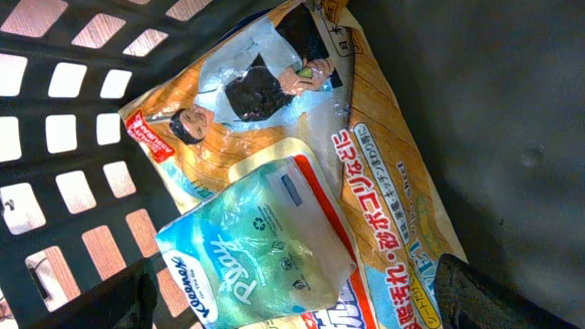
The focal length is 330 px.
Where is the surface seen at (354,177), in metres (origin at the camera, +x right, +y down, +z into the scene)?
(0.022, 0.004, 0.116)

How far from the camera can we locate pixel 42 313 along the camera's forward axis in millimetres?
135

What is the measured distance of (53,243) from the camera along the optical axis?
14.5 cm

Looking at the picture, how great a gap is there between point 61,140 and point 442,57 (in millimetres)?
172

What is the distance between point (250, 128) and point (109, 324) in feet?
0.251

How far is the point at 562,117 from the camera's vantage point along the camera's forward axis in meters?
0.118

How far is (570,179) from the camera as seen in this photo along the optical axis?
12.1 centimetres

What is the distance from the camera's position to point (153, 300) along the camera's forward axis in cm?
9.5

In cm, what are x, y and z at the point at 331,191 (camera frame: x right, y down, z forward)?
(1.5, 1.0, 12.1)

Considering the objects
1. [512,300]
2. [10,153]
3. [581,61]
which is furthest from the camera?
[10,153]

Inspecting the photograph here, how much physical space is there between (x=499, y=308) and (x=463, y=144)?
0.082 meters

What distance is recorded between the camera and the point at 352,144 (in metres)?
0.115

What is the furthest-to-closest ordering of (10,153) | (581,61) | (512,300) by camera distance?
(10,153)
(581,61)
(512,300)

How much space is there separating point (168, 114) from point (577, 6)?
0.528 ft

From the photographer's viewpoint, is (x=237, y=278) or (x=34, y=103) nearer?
(x=237, y=278)

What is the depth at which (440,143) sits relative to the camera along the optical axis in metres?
0.136

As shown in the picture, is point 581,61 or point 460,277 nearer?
point 460,277

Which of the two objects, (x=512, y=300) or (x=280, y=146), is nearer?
(x=512, y=300)

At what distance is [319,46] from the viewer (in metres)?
0.114

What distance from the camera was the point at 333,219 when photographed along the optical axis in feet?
0.400

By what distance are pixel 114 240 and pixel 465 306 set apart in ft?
0.509

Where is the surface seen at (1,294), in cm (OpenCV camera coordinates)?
(-11.2, 5.0, 12.8)

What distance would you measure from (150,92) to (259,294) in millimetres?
104
